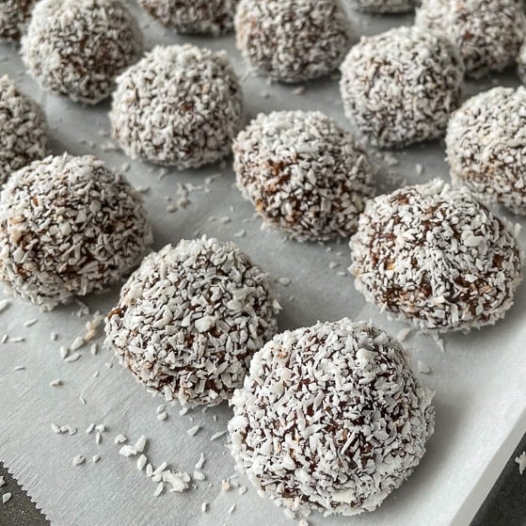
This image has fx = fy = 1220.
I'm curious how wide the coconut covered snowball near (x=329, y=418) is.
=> Approximately 3.6 cm.
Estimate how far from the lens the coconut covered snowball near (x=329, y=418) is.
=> Approximately 21.9 cm.
